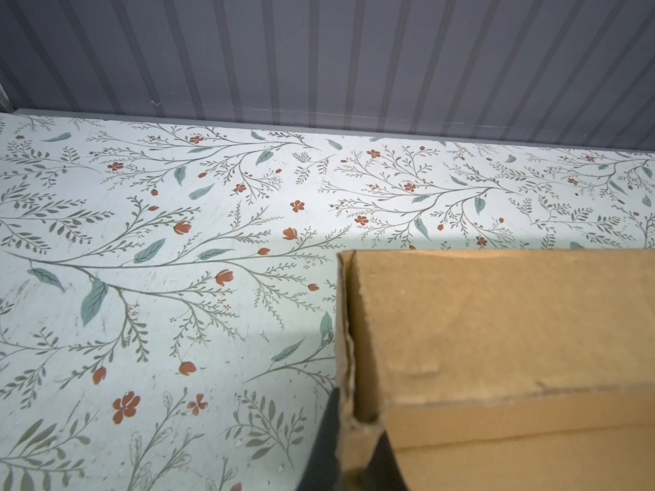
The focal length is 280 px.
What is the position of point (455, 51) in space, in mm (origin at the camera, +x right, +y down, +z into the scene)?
(180, -254, 373)

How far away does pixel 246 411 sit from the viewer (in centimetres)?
19.5

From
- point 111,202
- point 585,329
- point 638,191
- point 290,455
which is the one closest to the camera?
point 585,329

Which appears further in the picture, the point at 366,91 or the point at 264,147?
the point at 366,91

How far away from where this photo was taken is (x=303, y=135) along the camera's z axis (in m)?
0.401

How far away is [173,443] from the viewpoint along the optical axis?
0.603 feet

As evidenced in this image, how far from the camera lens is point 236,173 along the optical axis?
34.3cm

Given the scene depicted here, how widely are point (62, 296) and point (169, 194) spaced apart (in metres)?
0.124

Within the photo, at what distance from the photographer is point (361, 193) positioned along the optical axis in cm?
33.6

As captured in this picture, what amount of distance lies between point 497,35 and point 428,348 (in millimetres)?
462

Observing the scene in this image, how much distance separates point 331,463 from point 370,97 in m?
0.447

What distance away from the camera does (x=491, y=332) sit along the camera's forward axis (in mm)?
67

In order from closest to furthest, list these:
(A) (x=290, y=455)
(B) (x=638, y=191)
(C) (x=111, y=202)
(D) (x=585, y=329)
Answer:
(D) (x=585, y=329) < (A) (x=290, y=455) < (C) (x=111, y=202) < (B) (x=638, y=191)

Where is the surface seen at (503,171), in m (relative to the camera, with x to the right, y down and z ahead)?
(0.259, -0.102, 0.383)

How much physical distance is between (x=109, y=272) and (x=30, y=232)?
0.303 ft

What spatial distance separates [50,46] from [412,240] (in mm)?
498

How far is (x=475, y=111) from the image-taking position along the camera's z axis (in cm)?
43.4

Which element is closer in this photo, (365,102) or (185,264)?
(185,264)

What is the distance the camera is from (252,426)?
190 millimetres

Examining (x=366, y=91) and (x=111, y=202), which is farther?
(x=366, y=91)

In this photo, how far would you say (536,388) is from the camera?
0.057m

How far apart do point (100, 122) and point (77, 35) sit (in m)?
0.093

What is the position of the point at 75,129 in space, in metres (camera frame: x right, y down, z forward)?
(-0.312, -0.135, 0.372)
